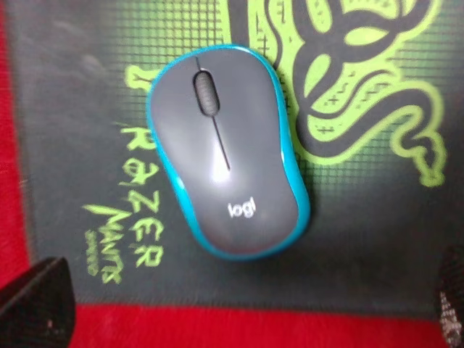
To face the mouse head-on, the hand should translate 1.0 cm left and 2.9 cm up.
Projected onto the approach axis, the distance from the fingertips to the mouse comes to 6.5 cm.
